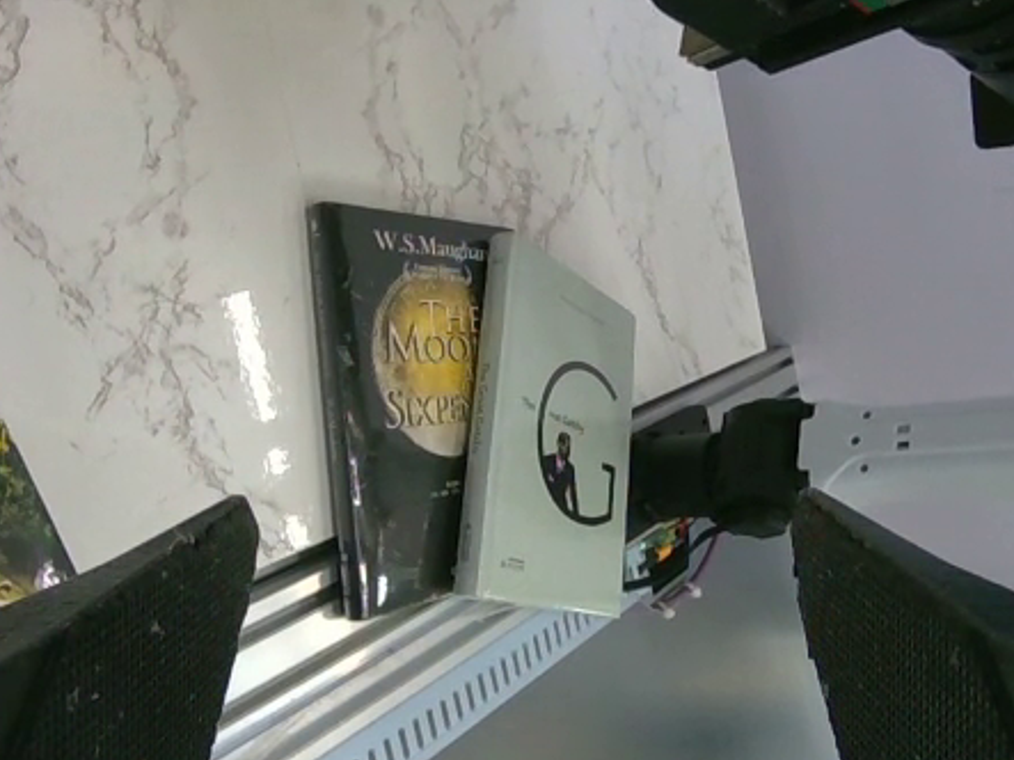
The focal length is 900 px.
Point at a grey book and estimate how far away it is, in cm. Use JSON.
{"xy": [543, 532], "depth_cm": 53.6}
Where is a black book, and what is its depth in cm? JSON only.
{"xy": [394, 278], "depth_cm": 49.2}
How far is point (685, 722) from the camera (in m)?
0.70
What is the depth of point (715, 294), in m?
0.81
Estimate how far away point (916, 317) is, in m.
0.84
